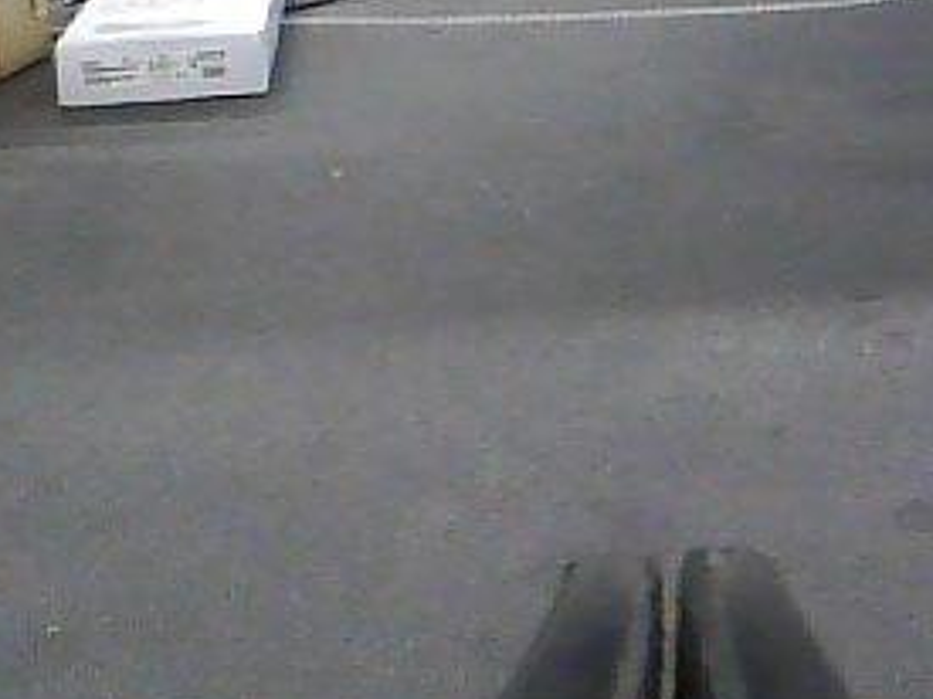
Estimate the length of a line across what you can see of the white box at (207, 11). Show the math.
True size ≈ 14.6 cm
Endpoints: (77, 19), (283, 7)
Apparent size = √((283 − 77)² + (19 − 7)²) = 206 px
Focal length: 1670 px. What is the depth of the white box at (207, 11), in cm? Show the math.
Distance = focal length × true size ÷ apparent size = 1670 × 14.6 ÷ 206 = 118.4 cm
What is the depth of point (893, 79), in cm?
115.1
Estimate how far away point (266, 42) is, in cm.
118.5
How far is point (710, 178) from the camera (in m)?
0.944
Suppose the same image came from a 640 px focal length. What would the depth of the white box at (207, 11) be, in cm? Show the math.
Distance = focal length × true size ÷ apparent size = 640 × 14.6 ÷ 206 = 45.4 cm
